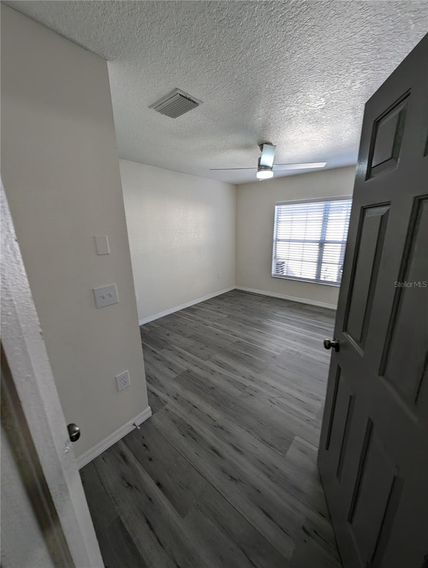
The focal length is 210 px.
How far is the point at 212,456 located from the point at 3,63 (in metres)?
2.32

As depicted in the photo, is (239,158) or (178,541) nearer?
(178,541)

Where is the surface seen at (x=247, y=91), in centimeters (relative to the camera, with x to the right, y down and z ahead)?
(23, -132, 144)

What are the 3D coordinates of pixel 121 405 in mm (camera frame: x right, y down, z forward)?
(-681, 897, 1541)

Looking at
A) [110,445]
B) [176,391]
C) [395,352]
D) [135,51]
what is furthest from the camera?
[176,391]

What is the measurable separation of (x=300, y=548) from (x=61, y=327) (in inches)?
64.7

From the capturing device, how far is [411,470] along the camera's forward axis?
549 mm

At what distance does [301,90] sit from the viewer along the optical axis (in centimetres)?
142

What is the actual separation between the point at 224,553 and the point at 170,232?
134 inches

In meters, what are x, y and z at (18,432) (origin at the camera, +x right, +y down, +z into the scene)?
(-0.34, 0.26, 0.36)

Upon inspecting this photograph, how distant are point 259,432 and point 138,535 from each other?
909 millimetres

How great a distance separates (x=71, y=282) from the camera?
1.17 meters

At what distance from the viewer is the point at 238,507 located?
1.15 m

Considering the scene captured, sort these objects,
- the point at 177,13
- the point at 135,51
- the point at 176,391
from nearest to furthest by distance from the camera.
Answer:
the point at 177,13 < the point at 135,51 < the point at 176,391

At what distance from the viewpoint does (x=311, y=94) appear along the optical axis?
1.47 m

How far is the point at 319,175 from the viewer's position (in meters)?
3.56

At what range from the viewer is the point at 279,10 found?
0.90 m

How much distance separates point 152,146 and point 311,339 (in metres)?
3.09

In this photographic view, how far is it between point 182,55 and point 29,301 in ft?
4.83

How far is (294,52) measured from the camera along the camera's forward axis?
112 centimetres

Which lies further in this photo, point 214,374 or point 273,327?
point 273,327

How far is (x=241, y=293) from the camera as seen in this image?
189 inches
